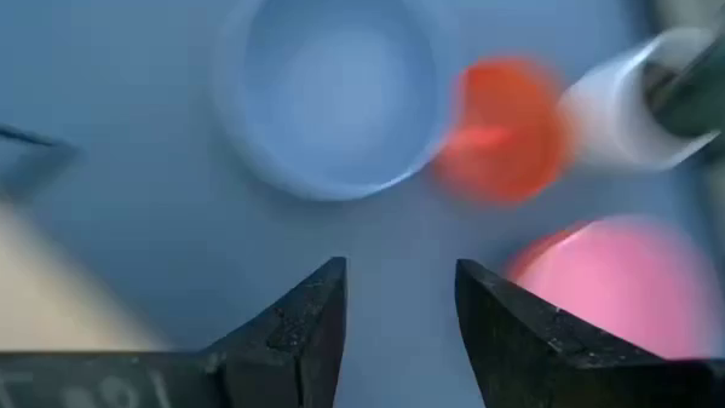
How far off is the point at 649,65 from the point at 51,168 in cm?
46.7

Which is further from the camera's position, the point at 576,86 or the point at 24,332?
the point at 576,86

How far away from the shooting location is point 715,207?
418 mm

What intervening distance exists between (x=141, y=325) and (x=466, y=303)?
0.945 feet

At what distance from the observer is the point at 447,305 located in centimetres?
35.4

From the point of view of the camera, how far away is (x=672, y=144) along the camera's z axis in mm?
309

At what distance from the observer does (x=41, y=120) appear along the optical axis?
0.28 metres

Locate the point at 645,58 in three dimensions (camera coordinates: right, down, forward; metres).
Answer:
(0.229, -0.117, 0.316)

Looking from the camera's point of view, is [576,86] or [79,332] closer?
[79,332]

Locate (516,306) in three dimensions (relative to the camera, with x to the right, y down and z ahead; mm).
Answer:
(29, 19, 74)

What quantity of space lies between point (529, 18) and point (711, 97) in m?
0.18

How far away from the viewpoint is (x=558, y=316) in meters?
0.07

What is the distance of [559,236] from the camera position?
0.946 ft

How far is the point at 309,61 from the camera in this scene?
1.010 ft

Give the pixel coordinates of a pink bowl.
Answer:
(623, 285)

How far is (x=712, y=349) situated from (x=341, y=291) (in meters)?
0.51

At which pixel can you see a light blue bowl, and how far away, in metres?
(337, 86), 0.314 metres

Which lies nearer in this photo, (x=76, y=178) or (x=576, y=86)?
(x=76, y=178)

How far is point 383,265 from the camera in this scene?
0.34 metres
